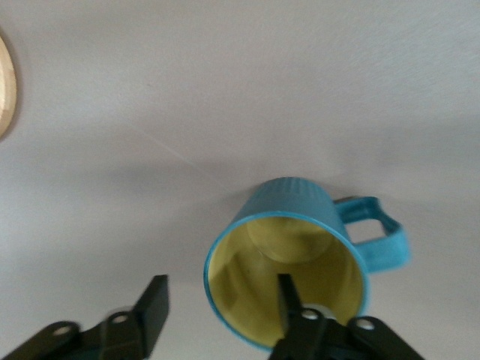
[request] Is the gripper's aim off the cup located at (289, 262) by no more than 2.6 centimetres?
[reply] no
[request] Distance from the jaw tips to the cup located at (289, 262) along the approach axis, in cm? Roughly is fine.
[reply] 7 centimetres ahead.
